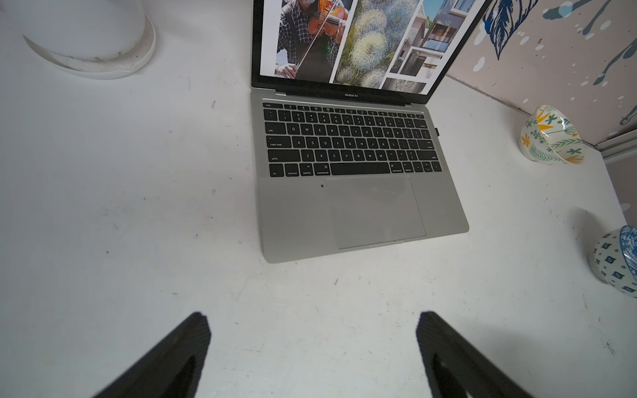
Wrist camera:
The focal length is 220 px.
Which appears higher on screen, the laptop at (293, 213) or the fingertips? In the photo, the laptop at (293, 213) appears higher than the fingertips.
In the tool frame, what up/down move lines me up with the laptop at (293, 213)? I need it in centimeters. You'd move 5 cm down.
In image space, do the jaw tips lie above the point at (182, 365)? Yes.
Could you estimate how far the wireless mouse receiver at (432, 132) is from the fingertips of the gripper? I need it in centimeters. It measures 38 cm.
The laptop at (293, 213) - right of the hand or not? No
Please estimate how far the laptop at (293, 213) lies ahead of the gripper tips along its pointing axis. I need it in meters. The laptop at (293, 213): 0.17 m.
